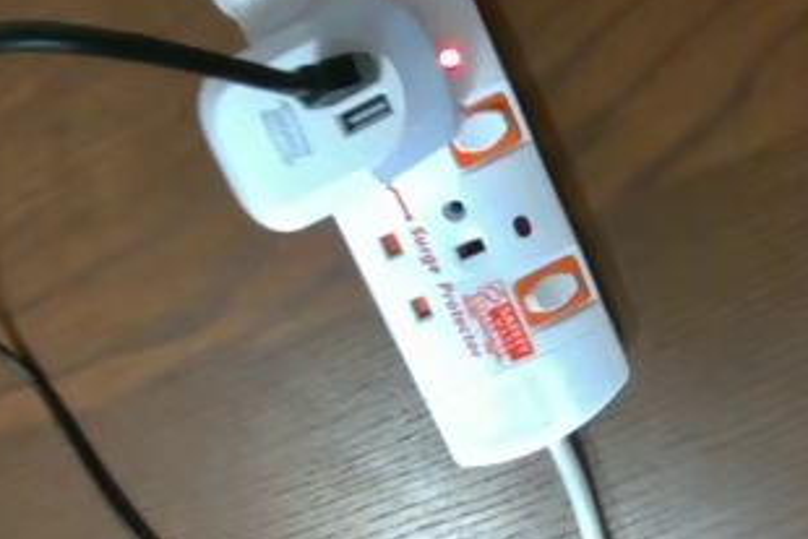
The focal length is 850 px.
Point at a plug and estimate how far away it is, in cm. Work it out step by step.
Position in the image: (303, 149)
Opposite edges: (223, 166), (433, 56)
Span in pixels = √((433 - 223)² + (166 - 56)²) = 237 px
Physical span ≈ 6.5 cm
Depth = focal length · physical span / span in pixels = 850 · 6.5 / 237 = 23.3 cm
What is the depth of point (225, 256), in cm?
30.4
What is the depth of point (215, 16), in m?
0.278
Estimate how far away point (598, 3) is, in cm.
25.8
